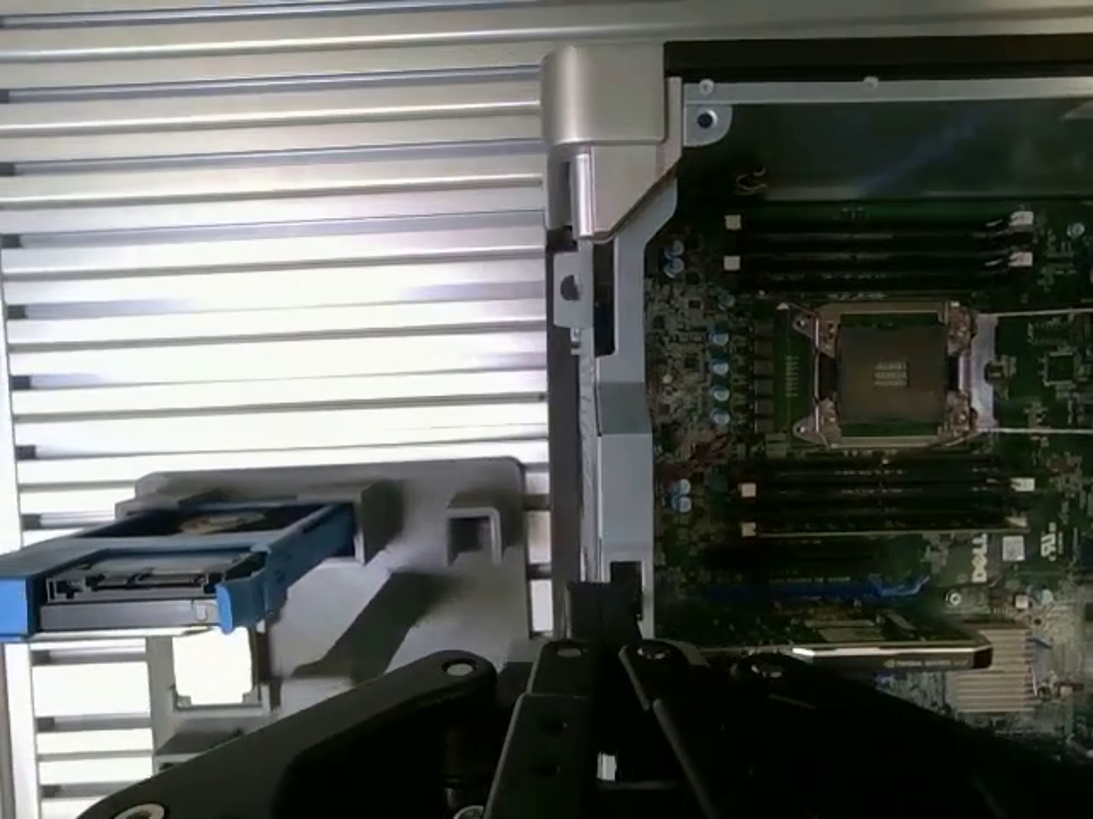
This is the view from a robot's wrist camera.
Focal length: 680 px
Teleop here, how wide is the processor socket near [894, 359] so I can set the jaws (m)? The physical width of the processor socket near [894, 359] comes out to 0.079 m.
Tell me how far into the scene the processor socket near [894, 359] sits, measured from the camera. In m, please. Relative to the camera, the processor socket near [894, 359] sits at a depth of 0.353 m.
